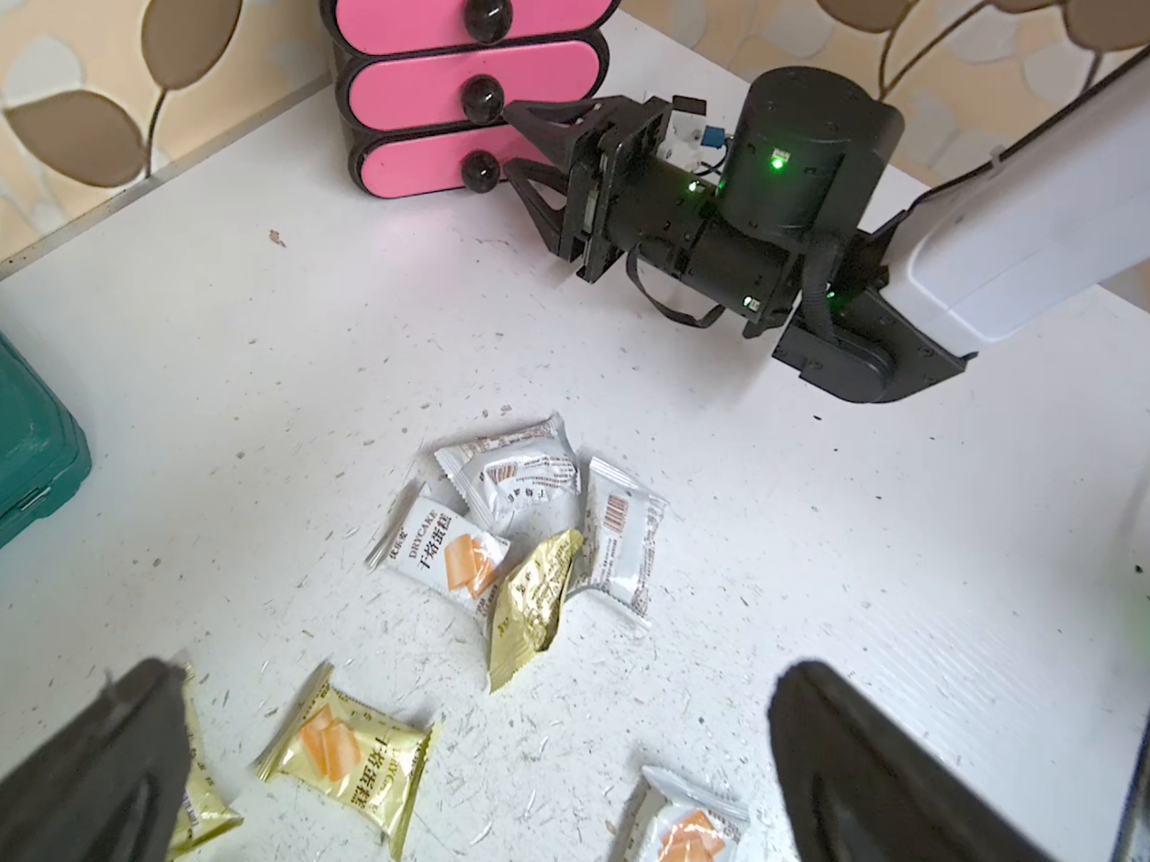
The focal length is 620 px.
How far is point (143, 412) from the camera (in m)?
0.40
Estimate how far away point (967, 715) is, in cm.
33.4
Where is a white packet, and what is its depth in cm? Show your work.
Location: (686, 829)
Opposite edges: (627, 829), (734, 860)
Size in pixels = √((734 − 627)² + (860 − 829)²) = 111 px
Actual size ≈ 5.2 cm
Distance = focal length × actual size / size in pixels = 620 × 5.2 / 111 = 29.0 cm
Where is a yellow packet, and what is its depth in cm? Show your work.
Location: (343, 748)
Opposite edges: (291, 716), (416, 792)
Size in pixels = √((416 − 291)² + (792 − 716)²) = 146 px
Actual size ≈ 7.0 cm
Distance = focal length × actual size / size in pixels = 620 × 7.0 / 146 = 29.7 cm
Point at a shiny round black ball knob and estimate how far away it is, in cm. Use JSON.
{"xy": [490, 6], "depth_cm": 38.1}
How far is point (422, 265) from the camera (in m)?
0.47
